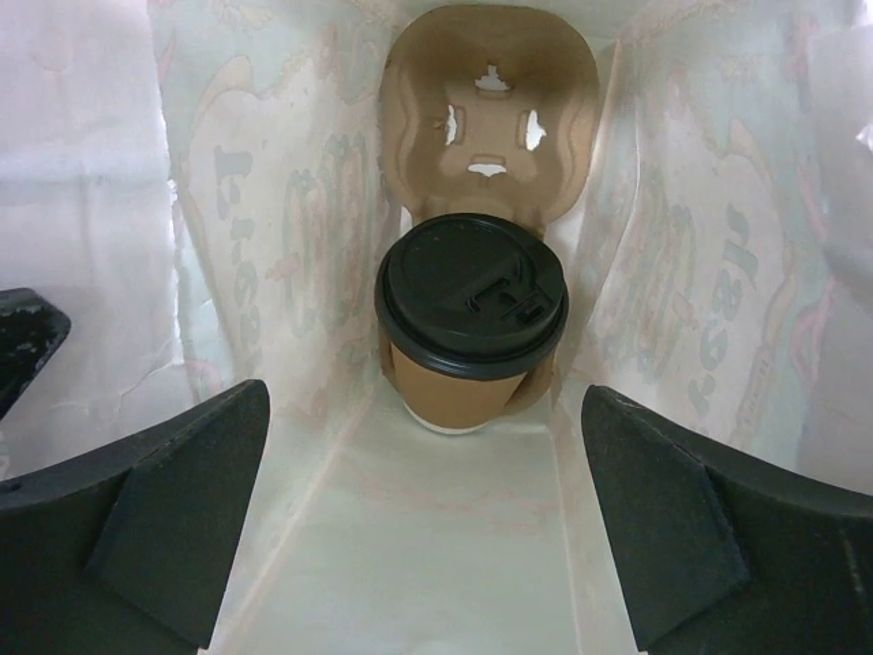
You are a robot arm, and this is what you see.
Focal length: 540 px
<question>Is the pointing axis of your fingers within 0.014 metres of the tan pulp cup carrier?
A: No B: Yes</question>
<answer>A</answer>
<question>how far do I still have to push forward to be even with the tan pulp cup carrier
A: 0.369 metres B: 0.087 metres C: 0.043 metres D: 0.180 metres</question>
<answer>D</answer>
